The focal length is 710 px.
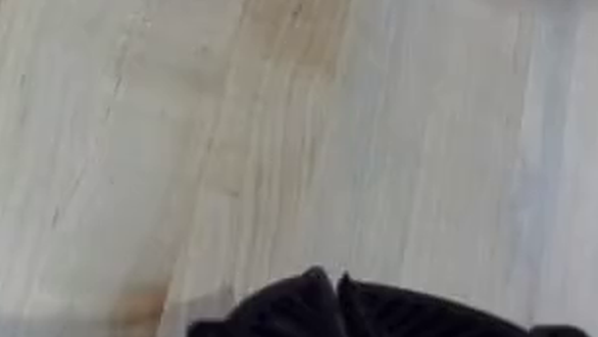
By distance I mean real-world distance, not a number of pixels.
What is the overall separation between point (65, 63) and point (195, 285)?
3.86 inches

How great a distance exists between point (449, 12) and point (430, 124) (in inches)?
2.24

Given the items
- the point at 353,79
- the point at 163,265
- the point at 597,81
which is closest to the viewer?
the point at 163,265

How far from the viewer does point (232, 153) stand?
285mm

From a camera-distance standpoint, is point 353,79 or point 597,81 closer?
point 353,79

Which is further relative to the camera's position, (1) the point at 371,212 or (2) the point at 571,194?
(2) the point at 571,194

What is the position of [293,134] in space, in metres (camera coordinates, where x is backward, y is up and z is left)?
(-0.299, 0.014, 0.003)

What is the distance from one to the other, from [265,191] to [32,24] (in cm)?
11.1

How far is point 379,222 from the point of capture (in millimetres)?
304

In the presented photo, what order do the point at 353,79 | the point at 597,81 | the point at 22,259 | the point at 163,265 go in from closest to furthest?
1. the point at 22,259
2. the point at 163,265
3. the point at 353,79
4. the point at 597,81

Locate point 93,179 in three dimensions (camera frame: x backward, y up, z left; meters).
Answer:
(-0.259, -0.003, 0.076)

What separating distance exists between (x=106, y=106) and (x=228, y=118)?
0.049 metres

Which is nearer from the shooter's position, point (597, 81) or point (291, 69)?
point (291, 69)

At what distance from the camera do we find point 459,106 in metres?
0.337

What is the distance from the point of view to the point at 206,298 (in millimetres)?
263

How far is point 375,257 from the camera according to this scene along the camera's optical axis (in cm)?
29.8

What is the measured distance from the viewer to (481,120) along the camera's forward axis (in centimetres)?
34.0

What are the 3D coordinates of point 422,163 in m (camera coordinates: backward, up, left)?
(-0.321, 0.001, -0.051)

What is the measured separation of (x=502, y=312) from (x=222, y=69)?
0.155 metres

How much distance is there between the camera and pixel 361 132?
0.313m

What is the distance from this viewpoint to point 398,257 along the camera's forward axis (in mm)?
303

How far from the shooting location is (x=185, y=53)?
0.951 ft

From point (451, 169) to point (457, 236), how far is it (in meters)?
0.029
